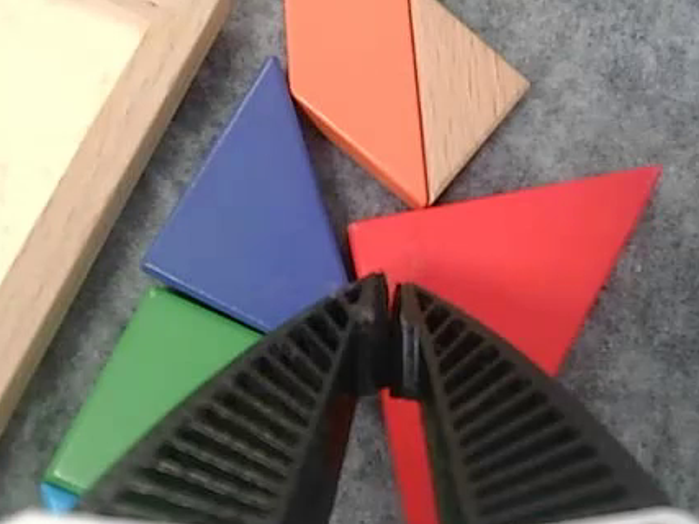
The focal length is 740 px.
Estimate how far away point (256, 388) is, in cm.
10.1
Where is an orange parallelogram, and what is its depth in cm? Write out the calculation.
Location: (349, 51)
Opposite edges: (286, 49), (412, 37)
Apparent size = sqrt((412 - 286)**2 + (49 - 37)**2) = 127 px
Physical size ~ 2.6 cm
Depth = focal length * physical size / apparent size = 740 * 2.6 / 127 = 15.1 cm
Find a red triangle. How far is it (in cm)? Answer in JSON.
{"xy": [518, 248], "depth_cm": 14.9}
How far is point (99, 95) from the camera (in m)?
0.144
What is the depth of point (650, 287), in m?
0.158
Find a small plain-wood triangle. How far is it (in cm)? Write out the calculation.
Location: (460, 89)
Opposite edges: (419, 90), (524, 79)
Apparent size = sqrt((524 - 419)**2 + (90 - 79)**2) = 106 px
Physical size ~ 2.3 cm
Depth = focal length * physical size / apparent size = 740 * 2.3 / 106 = 16.1 cm
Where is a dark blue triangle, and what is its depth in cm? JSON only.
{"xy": [251, 216], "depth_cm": 14.0}
